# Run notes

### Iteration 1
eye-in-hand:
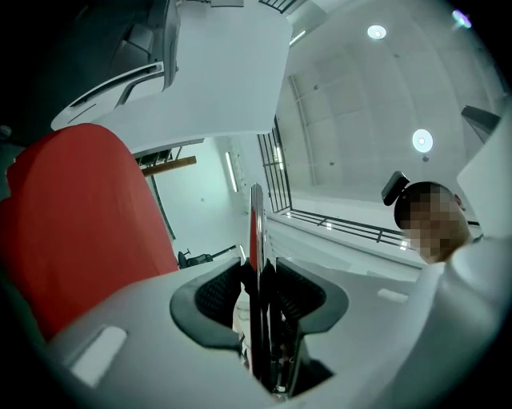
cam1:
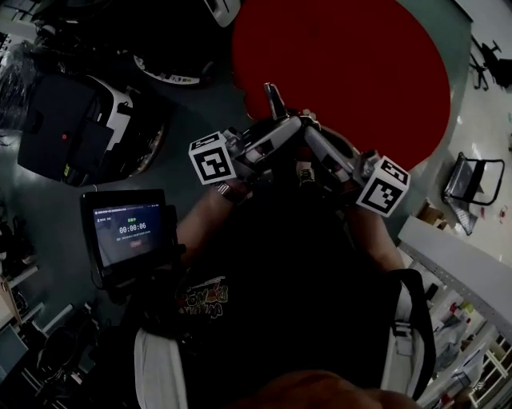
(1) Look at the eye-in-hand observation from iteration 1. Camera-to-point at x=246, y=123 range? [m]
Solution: 1.14 m.
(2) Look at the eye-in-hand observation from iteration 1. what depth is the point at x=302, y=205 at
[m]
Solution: 4.87 m.

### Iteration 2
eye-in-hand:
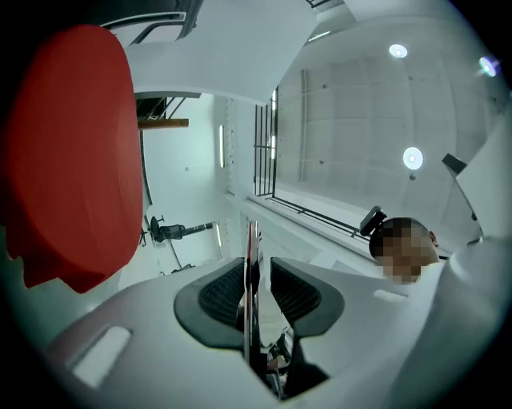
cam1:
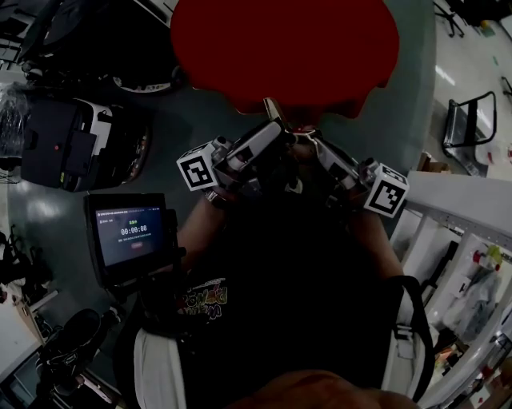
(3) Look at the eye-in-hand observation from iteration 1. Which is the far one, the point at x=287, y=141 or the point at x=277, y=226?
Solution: The point at x=287, y=141.
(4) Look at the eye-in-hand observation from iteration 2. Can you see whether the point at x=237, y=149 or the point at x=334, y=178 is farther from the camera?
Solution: The point at x=334, y=178.
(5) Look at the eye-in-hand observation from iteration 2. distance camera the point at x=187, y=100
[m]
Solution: 2.52 m.
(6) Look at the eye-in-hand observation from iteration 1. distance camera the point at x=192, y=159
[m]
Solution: 2.16 m.
